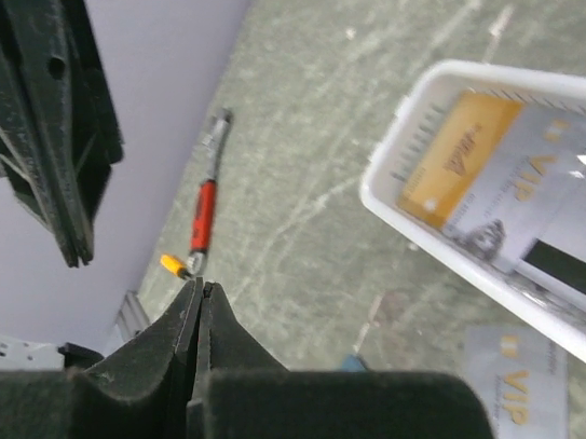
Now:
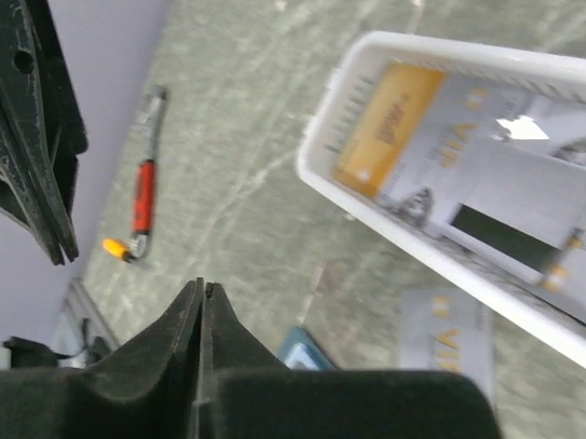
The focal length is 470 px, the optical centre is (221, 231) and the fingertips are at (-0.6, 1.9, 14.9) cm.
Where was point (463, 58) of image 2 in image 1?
[544, 89]
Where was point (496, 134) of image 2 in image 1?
[578, 170]
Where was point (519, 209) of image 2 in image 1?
out of view
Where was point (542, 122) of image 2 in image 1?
out of view
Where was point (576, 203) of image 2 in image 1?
out of view
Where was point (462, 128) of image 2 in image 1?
[539, 161]
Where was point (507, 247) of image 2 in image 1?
out of view
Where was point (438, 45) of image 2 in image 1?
[517, 75]
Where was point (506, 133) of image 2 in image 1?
out of view
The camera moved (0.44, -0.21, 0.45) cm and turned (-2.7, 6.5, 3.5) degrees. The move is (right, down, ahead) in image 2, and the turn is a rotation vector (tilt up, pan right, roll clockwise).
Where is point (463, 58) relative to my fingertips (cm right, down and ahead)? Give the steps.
Same point in image 1: (544, 89)
Lens distortion: small
Without the rotation = (544, 89) rotated by (2.7, -6.5, -3.5) degrees = (466, 58)
Disparity in x = 466 - 463 = 3 px, too small to triangulate
Depth ≈ 24.4 cm
Right of the camera ≈ 12.7 cm
Down from the camera ≈ -9.1 cm
Offset = (right, down, depth) - fingertips = (12.7, -9.1, 24.4) - (-0.6, 1.9, 14.9) = (13.3, -11.0, 9.5) cm
Between the fingers? no
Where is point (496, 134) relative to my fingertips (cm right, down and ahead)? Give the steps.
Same point in image 1: (578, 170)
Lens distortion: small
Without the rotation = (578, 170) rotated by (2.7, -6.5, -3.5) degrees = (498, 134)
Disparity in x = 498 - 496 = 2 px, too small to triangulate
Depth ≈ 24.2 cm
Right of the camera ≈ 14.4 cm
Down from the camera ≈ -5.1 cm
Offset = (right, down, depth) - fingertips = (14.4, -5.1, 24.2) - (-0.6, 1.9, 14.9) = (15.0, -7.0, 9.3) cm
Between the fingers? no
